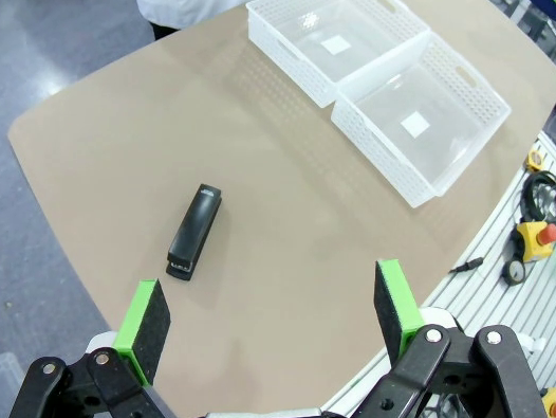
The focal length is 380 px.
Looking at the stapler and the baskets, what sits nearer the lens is the stapler.
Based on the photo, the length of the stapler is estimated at 11.9 cm.
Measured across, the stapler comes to 3.4 cm.
